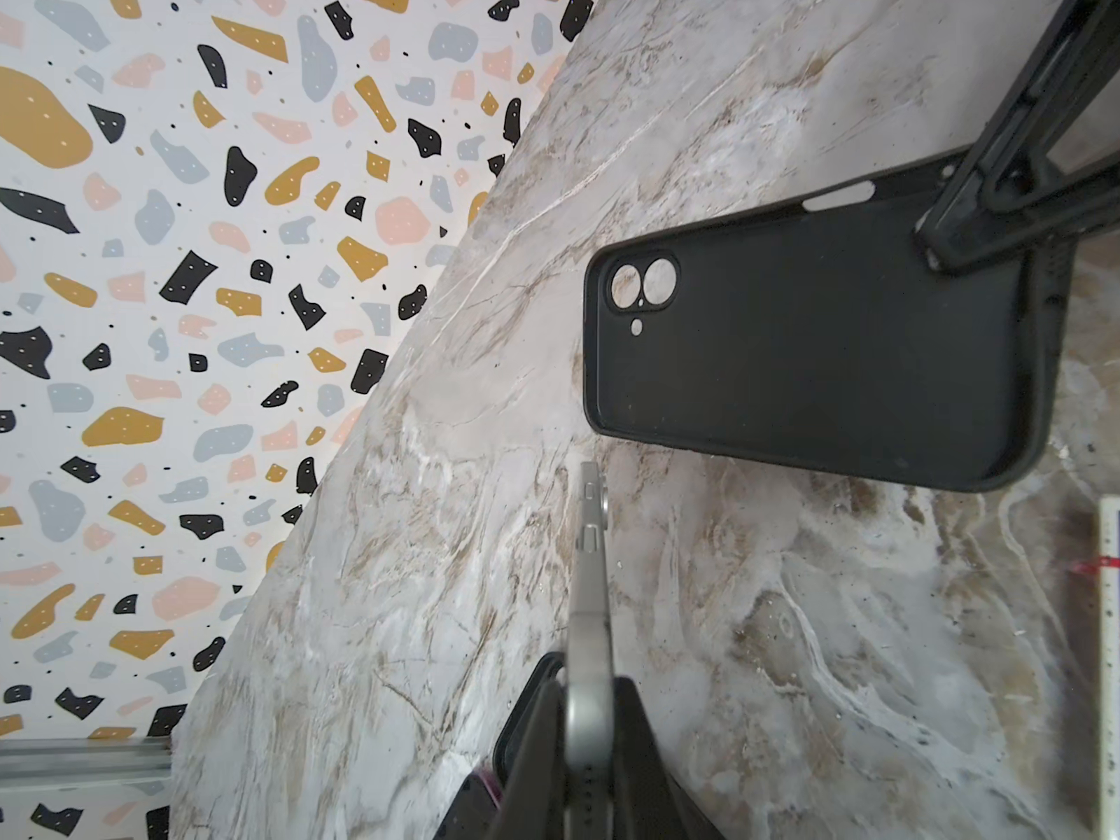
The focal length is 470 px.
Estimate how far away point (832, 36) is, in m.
0.308
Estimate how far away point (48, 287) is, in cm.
42.5
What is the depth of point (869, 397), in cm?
13.1
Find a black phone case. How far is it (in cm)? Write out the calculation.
Location: (817, 354)
Endpoints: (588, 266), (1061, 335)
Span in the image = sqrt((1061 - 588)**2 + (335 - 266)**2) = 478 px
Real span ~ 15.3 cm
Distance from the camera = focal length * real span / span in the image = 470 * 15.3 / 478 = 15.0 cm
